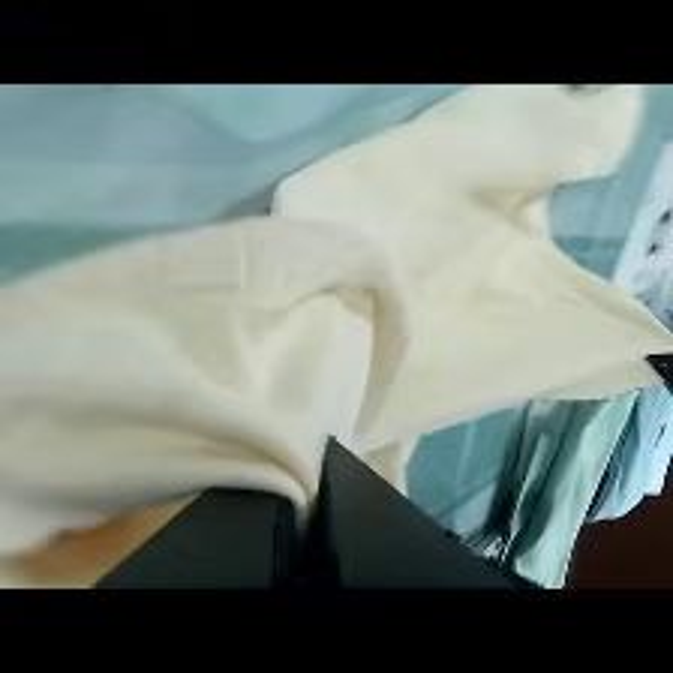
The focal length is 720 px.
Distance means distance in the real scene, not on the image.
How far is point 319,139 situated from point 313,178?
0.020m

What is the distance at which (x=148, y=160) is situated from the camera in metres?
0.283

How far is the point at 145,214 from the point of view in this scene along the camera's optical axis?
0.292m

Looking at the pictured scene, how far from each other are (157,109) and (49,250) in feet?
0.222

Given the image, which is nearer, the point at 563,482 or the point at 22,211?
the point at 22,211

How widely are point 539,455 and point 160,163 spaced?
0.667 meters

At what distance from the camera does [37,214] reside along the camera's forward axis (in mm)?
257

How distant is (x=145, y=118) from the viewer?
273mm

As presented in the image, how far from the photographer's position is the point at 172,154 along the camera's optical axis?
0.952 feet

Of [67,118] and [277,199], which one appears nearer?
[67,118]

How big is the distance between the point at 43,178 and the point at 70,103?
0.090ft

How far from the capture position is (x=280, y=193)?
342mm

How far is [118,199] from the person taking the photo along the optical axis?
280mm

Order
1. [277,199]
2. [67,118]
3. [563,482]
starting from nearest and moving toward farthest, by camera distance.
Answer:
[67,118], [277,199], [563,482]

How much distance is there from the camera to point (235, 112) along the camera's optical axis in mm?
307

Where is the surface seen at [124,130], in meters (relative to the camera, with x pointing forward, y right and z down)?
(0.269, -0.070, -0.081)

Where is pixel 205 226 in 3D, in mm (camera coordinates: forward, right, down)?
(317, -47, -53)

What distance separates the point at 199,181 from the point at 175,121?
3.0 cm

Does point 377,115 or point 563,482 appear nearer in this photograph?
point 377,115

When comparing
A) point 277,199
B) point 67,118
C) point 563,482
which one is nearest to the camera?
point 67,118

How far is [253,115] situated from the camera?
0.315 metres

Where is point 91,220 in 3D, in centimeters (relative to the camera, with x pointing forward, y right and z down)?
(27.5, -8.5, -4.9)
